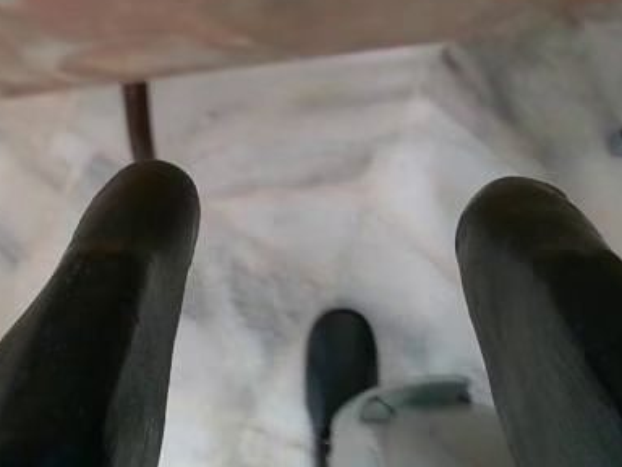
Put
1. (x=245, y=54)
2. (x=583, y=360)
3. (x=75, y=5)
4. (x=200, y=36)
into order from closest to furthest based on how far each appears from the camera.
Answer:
(x=583, y=360)
(x=75, y=5)
(x=200, y=36)
(x=245, y=54)

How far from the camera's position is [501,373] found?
0.311 ft

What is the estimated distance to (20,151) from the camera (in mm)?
660

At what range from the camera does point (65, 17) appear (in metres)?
0.278

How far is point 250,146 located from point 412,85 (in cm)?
18.1

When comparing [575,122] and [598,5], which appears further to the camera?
[575,122]

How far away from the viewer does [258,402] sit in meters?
0.665

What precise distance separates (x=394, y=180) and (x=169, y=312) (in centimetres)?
60.1

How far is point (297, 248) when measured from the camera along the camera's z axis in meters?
0.670

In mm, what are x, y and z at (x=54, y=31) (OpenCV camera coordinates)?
(-119, -93, 291)

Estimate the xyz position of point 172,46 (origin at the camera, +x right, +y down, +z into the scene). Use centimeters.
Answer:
(-7.3, -9.8, 33.3)

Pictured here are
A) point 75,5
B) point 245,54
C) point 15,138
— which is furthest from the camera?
point 15,138

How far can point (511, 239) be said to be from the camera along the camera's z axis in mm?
90

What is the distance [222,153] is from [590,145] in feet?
1.252

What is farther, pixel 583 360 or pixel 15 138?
pixel 15 138

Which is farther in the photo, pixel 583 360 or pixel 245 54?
pixel 245 54

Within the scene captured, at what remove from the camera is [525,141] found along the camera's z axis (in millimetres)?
684

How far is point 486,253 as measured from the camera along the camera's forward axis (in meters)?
0.097

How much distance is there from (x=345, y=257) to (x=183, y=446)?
24.8 centimetres

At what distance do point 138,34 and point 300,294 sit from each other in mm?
398

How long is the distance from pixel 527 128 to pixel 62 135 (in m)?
0.483

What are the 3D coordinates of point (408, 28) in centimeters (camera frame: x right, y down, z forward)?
(5.4, -11.5, 36.3)

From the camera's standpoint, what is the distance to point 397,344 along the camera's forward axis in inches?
26.45
